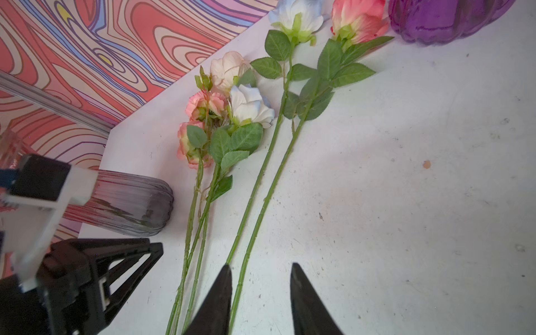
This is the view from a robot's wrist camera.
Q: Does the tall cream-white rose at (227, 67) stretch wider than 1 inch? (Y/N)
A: Y
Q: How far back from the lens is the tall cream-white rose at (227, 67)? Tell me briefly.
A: Around 13 inches.
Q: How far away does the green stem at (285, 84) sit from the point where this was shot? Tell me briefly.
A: 12 inches, roughly.
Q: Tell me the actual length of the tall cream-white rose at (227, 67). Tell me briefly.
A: Roughly 3 inches at its longest.
